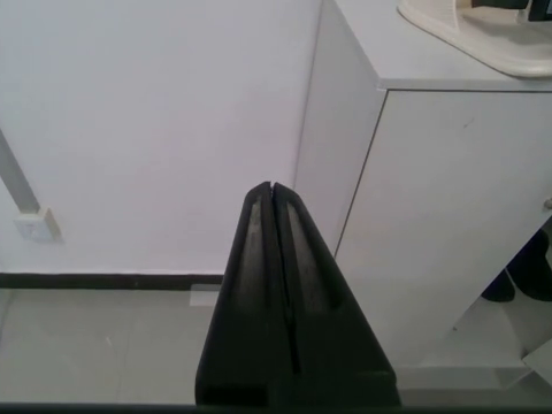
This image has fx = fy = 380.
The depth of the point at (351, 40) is 13 inches.
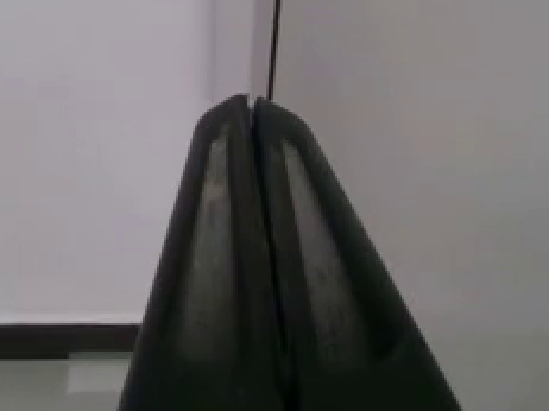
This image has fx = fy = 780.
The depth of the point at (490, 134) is 13 inches.
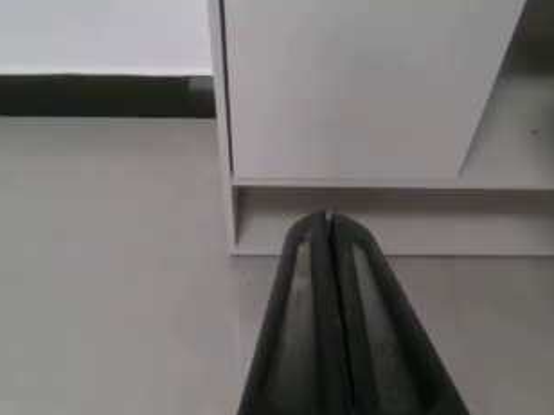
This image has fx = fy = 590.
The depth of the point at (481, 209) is 25 inches.
